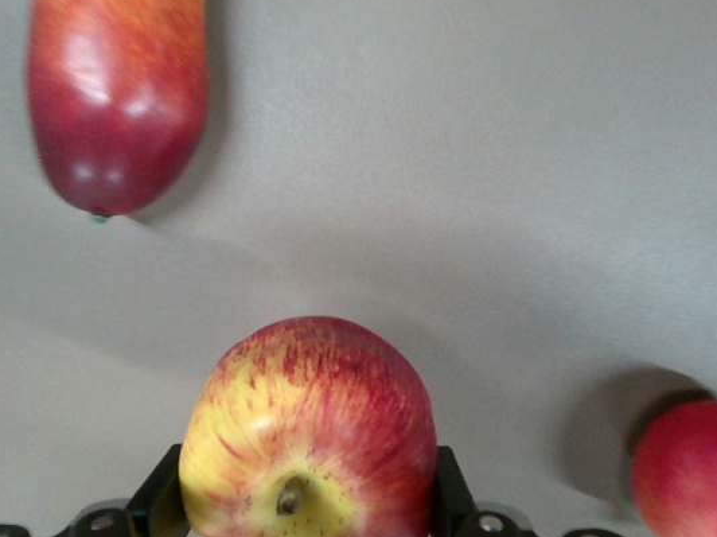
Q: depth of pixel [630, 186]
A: around 0.250 metres
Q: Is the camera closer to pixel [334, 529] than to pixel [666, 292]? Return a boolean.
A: true
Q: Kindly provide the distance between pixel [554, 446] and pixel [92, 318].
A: around 0.245 metres
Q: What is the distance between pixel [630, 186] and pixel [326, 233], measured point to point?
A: around 0.145 metres
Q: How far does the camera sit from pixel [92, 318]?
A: around 0.254 metres
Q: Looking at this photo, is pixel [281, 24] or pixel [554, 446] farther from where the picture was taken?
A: pixel [554, 446]
